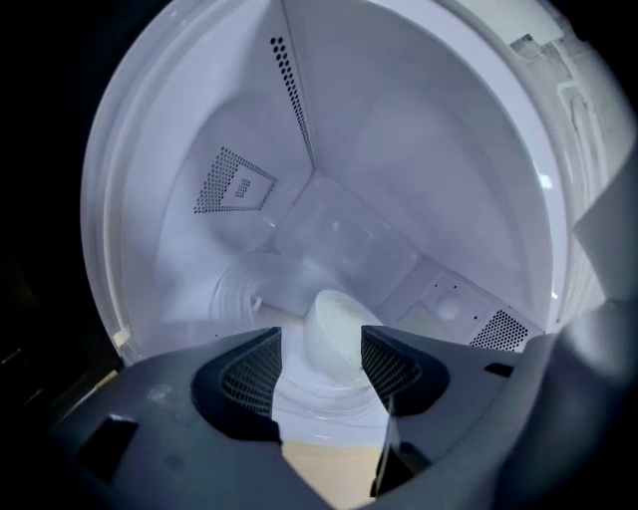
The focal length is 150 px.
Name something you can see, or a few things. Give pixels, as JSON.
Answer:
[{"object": "white bowl", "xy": [334, 335]}, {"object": "glass turntable", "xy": [249, 293]}]

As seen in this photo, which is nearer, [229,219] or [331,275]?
[229,219]

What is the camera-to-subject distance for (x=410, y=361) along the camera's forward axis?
0.170 feet

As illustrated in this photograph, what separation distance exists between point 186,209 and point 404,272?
371 millimetres

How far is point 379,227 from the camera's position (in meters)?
0.29

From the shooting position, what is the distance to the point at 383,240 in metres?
0.30

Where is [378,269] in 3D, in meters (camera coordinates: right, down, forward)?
(0.128, 0.037, 0.320)

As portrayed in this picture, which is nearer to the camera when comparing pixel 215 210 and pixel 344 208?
pixel 215 210

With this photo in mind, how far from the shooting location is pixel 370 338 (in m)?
0.08

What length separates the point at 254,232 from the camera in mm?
210

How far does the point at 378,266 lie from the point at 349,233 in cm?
9.9

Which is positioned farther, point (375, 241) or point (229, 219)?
point (375, 241)

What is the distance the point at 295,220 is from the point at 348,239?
0.374 ft

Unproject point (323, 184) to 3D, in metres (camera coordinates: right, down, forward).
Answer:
(0.006, -0.131, 0.274)

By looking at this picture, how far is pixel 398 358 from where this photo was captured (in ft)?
0.18

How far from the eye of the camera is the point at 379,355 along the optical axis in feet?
0.22

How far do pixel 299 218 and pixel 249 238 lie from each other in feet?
0.38

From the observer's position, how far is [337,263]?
1.055 ft
